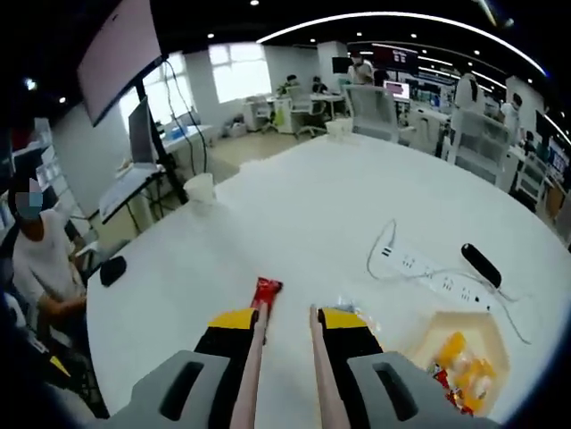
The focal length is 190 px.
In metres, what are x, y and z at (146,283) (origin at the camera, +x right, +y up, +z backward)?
(-0.288, -0.127, -0.290)

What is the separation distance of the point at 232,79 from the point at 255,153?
8.723ft

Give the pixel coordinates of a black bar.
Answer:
(483, 264)

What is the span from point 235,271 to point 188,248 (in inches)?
5.23

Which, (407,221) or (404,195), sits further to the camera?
(404,195)

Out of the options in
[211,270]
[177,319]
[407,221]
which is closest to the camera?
[177,319]

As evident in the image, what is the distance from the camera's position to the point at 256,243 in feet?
1.13

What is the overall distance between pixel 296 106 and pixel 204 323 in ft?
11.79

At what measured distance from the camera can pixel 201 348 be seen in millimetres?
57

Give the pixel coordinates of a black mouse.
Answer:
[113,271]

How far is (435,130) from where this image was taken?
60.08 inches

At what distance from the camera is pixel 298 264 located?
0.30 m

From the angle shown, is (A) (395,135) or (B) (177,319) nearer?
(B) (177,319)

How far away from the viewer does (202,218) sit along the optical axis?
0.43m

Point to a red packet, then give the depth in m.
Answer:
(266,289), 0.254 m

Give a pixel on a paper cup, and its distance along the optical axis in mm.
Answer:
(202, 188), 391 mm

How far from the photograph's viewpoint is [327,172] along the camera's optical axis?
1.696 ft

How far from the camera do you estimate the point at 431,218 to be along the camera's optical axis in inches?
12.73

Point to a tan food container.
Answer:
[470,355]

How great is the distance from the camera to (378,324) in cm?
19.9

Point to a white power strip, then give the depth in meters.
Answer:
(430, 267), 0.242 meters

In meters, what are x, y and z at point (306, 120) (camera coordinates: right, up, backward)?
(0.368, 2.057, -3.451)

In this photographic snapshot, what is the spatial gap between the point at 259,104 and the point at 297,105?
1220 mm
